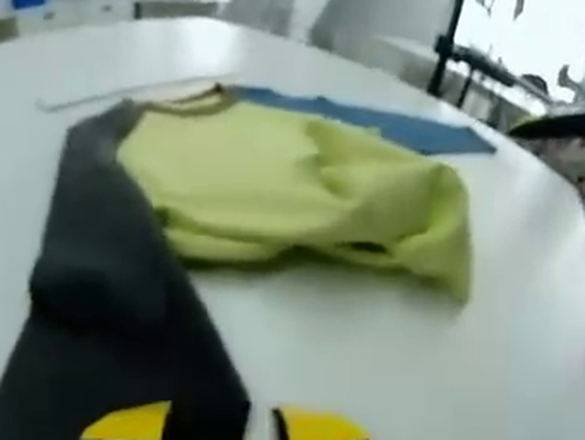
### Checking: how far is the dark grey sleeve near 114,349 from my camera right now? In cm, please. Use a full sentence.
The distance between the lens and the dark grey sleeve near 114,349 is 13.5cm.

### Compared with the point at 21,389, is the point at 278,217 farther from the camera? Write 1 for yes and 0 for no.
1

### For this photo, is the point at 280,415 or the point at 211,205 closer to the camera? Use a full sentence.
From the camera's viewpoint, the closer of the point at 280,415 and the point at 211,205 is the point at 280,415.

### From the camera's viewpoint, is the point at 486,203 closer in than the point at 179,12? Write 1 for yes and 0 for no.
1

